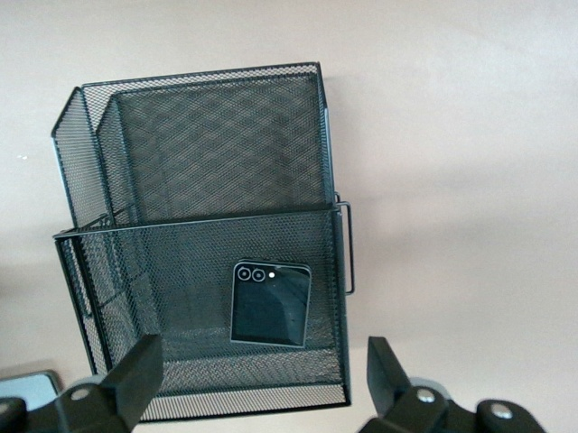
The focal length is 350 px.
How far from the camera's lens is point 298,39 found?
0.403 meters

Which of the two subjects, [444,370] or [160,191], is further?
[444,370]

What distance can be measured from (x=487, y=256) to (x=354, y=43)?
323 mm

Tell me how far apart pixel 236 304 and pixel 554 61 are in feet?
1.505

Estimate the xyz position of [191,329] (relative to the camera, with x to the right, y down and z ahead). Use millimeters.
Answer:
(-139, 155, 483)

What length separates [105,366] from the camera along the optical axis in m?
0.348

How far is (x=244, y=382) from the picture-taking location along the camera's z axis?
372mm

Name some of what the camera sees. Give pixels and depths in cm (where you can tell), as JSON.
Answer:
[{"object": "black mesh basket", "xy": [209, 144]}, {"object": "small black flip phone", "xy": [271, 304], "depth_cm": 32.8}]

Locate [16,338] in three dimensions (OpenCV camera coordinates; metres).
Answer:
(-0.389, 0.172, 0.491)

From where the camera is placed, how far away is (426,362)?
50.2cm

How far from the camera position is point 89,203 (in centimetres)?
34.6

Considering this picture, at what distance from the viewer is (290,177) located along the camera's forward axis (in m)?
0.439

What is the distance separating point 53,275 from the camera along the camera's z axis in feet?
1.540

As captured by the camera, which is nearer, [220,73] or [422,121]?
[220,73]

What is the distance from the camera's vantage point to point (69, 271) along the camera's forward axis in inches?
12.44

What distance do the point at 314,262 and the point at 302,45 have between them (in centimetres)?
26.5

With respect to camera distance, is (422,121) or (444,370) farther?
(444,370)

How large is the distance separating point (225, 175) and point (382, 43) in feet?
0.799
